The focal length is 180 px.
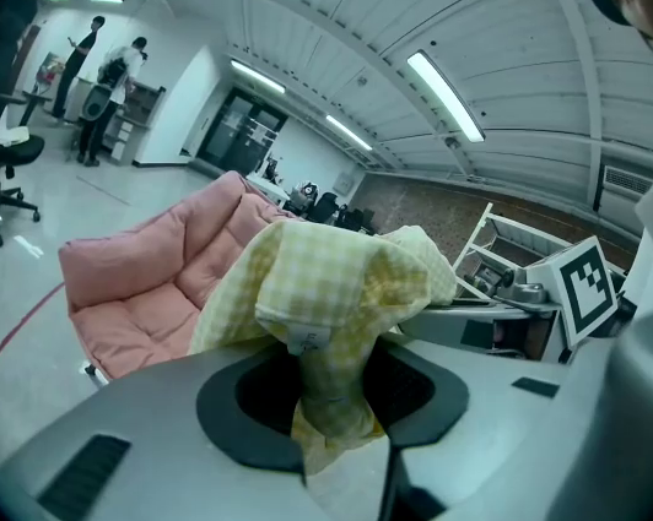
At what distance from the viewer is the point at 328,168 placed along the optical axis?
15.460ft

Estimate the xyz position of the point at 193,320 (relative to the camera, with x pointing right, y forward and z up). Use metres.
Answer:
(-0.447, 0.544, -0.211)

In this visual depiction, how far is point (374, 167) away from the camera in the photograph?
486.3cm

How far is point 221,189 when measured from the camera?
0.652 metres

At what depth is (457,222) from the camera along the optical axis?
104.19 inches

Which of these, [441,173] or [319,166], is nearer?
[441,173]

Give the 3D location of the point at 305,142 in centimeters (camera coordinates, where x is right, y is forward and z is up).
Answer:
(-59.6, 436.2, 315.2)

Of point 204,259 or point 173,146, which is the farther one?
point 173,146

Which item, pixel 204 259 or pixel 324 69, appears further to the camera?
pixel 324 69

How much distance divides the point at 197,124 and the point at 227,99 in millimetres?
1185

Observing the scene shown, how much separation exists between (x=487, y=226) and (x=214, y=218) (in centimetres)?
312.1

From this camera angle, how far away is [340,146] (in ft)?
14.616

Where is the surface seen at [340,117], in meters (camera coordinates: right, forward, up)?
(0.298, 3.346, 3.137)

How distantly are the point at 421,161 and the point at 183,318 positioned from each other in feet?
15.201

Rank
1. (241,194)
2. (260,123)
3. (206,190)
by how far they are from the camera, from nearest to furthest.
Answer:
(206,190) → (241,194) → (260,123)

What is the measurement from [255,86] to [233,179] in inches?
197.23

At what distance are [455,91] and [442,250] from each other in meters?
2.315

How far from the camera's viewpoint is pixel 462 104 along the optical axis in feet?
3.801

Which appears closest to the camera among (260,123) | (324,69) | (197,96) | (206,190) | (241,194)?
(206,190)

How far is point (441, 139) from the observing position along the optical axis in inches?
83.32

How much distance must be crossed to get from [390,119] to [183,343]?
3912 mm

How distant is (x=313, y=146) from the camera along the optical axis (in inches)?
174.67

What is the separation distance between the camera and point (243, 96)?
3.743 m
